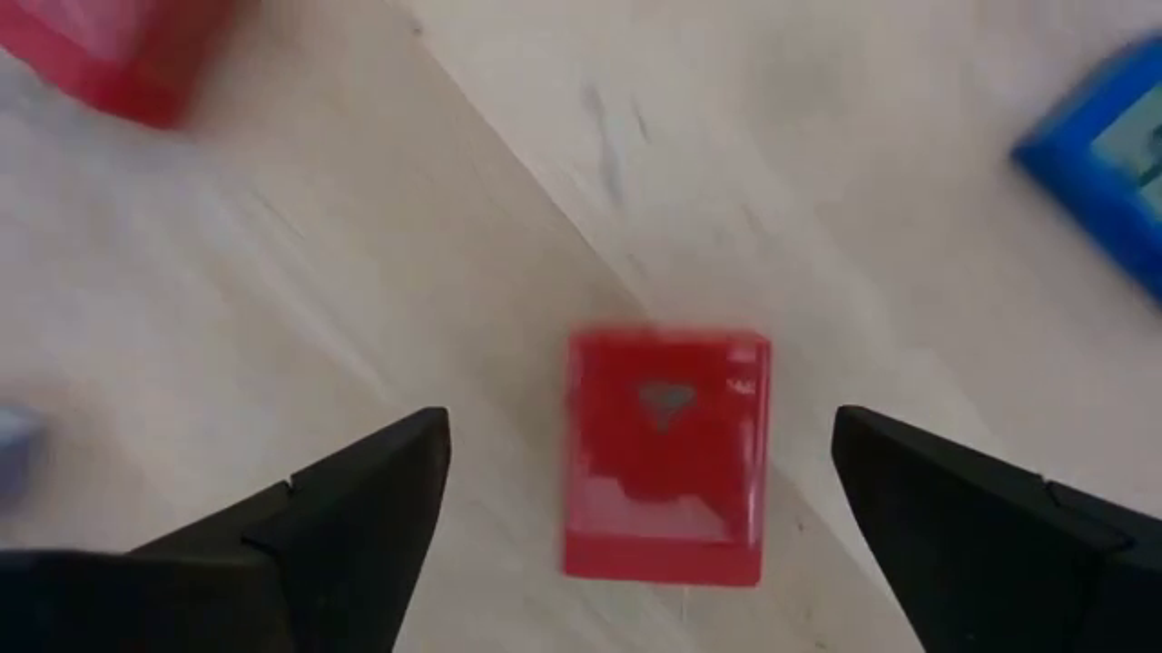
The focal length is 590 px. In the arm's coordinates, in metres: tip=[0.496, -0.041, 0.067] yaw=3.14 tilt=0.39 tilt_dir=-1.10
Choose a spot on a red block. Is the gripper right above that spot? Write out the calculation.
Red block: at (663, 452)
Spot straight below the gripper: (649, 410)
Gap right in the picture ≈ 0.003 m
Gap up in the picture ≈ -0.009 m
Picture right, in the arm's axes = (cos(yaw), sin(yaw)) = (cos(3.14), sin(3.14)) = (-1.000, 0.002)
Picture up, in the arm's axes = (-sin(yaw), cos(yaw)) = (-0.002, -1.000)
Move = gap right * picture right + gap up * picture up = 0.003 * (-1.000, 0.002) + (-0.009) * (-0.002, -1.000) = (-0.003, 0.009) m
New position = tip + move = (0.496, -0.041) + (-0.003, 0.009) = (0.493, -0.032) m
Length of the move = sqrt((-0.003)^2 + 0.009^2) = 0.009 m
Lined up (within 0.02 m)? 0.009 < 0.02, so yes
